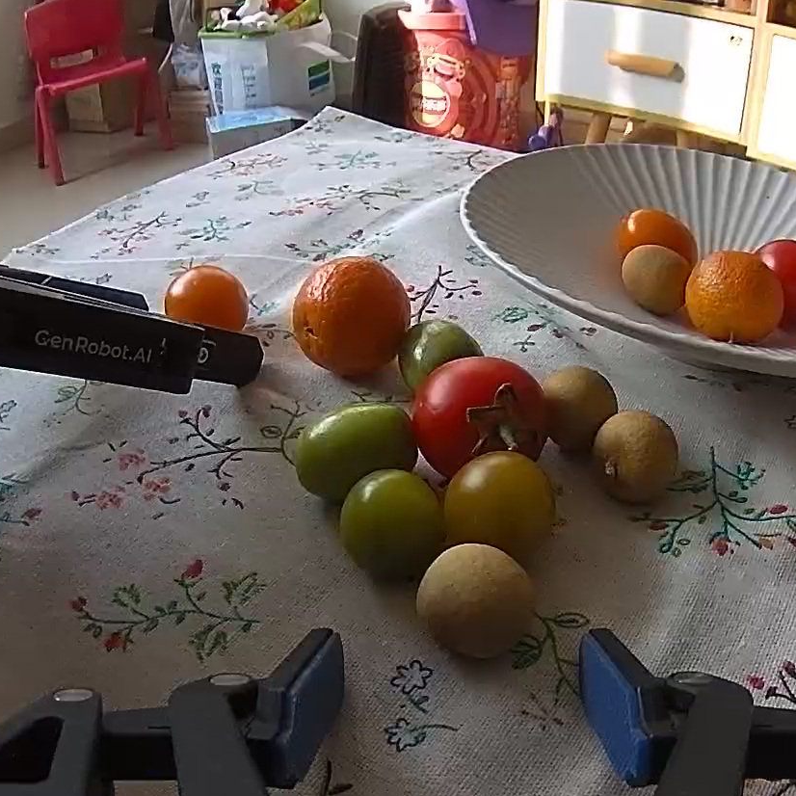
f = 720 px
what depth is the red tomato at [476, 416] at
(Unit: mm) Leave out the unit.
183
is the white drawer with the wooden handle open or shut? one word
Shut
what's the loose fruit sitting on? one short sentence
It's on a table covered with a white floral-embroidered cloth.
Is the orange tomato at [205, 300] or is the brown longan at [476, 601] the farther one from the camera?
orange tomato
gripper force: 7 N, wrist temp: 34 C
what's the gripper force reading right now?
7 N
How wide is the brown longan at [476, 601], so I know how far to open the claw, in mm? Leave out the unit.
26
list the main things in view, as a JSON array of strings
["tomatoes", "oranges", "small round tan fruits", "ridged white plate", "floral tablecloth", "black gripper with blue pads", "black GenRobot.AI gripper", "red chair", "white bag", "red bucket", "white drawer unit"]
